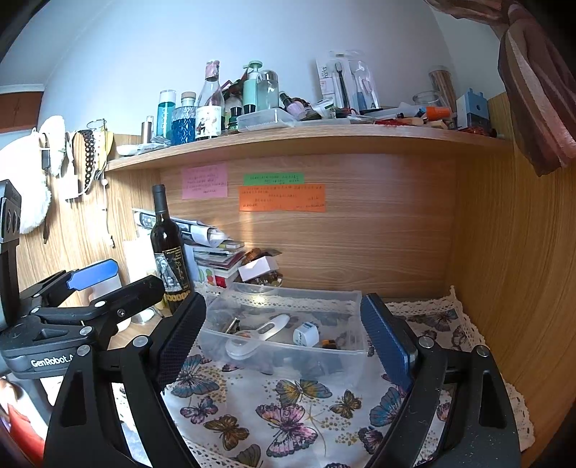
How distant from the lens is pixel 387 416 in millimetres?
191

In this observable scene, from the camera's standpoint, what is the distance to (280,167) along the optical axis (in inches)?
18.91

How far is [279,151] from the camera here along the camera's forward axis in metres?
0.389

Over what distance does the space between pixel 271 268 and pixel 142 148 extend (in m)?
0.373

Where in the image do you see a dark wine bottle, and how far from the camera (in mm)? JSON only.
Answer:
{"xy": [169, 252], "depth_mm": 394}

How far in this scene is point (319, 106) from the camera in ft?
0.738

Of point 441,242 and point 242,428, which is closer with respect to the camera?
point 242,428

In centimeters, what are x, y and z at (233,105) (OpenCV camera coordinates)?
(-10.7, -29.0, 41.4)

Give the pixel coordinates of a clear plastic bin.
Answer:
[346, 299]

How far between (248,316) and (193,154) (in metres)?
0.331

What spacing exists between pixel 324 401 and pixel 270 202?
416 millimetres

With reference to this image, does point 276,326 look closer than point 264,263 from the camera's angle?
Yes

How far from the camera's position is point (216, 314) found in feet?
1.409

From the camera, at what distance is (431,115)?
0.221 metres

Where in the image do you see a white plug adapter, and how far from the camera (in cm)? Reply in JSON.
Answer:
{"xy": [306, 333], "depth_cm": 33.1}

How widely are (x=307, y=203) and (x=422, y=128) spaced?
30.9 centimetres

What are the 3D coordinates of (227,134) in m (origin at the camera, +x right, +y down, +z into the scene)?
(-0.079, -0.150, 0.287)

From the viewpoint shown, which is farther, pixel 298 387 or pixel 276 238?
pixel 276 238

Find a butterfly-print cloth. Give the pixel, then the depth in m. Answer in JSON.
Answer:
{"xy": [288, 407], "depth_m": 0.230}

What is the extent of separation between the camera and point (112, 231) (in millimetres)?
416

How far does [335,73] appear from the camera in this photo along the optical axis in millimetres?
351
